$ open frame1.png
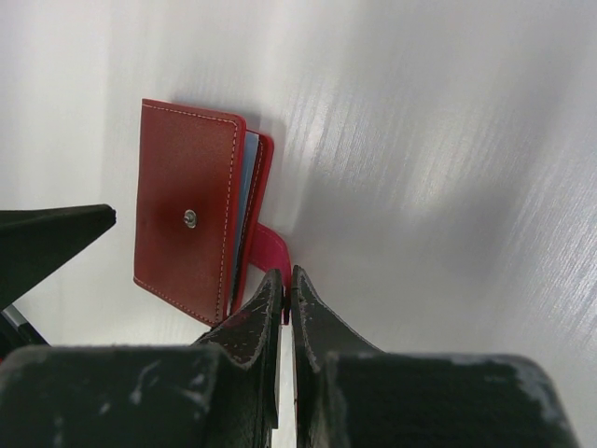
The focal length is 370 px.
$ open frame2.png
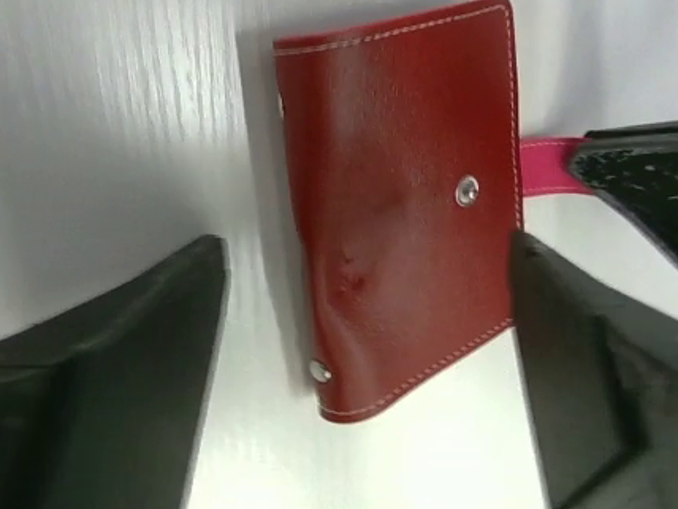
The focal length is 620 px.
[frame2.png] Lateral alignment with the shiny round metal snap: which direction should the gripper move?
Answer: right
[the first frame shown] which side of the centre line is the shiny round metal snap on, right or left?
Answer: left
